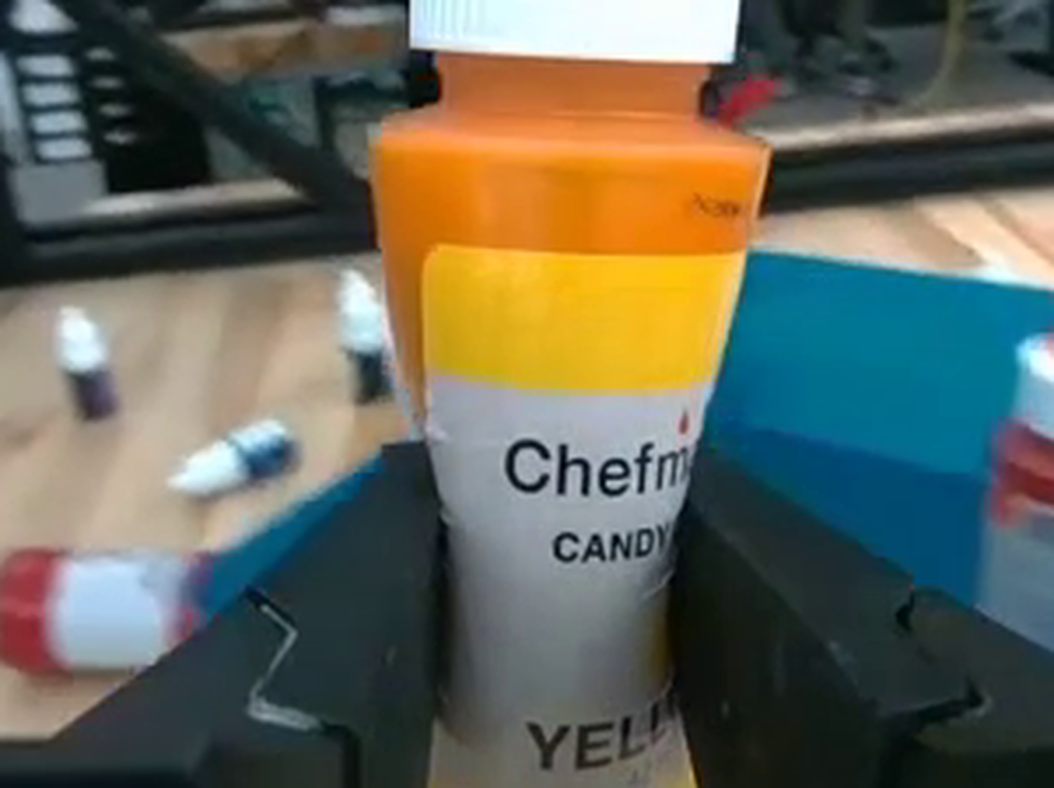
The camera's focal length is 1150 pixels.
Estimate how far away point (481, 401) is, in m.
0.09
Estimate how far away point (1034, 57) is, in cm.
376.3
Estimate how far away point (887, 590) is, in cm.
7.6
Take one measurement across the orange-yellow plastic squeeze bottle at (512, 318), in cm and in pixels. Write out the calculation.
Physical size: about 2.7 cm
Endpoints: (393, 318), (730, 318)
Size in pixels = 730 - 393 = 337 px
